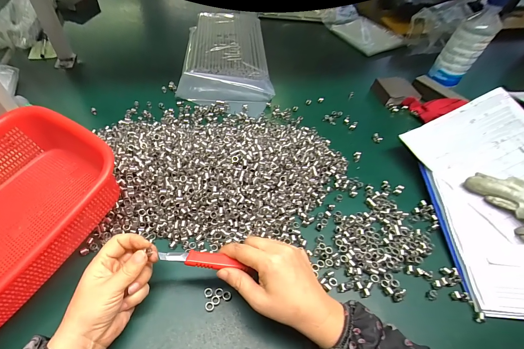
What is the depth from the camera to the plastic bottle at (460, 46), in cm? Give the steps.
Edge pixels: (497, 7), (437, 82)
Real span parallel to the image plane ≈ 19.9 cm
Span in the image = √((497 − 437)² + (82 − 7)²) = 96 px
Focal length ≈ 250 px
Distance from the camera = focal length × real span / span in the image = 250 × 19.9 / 96 = 51.8 cm
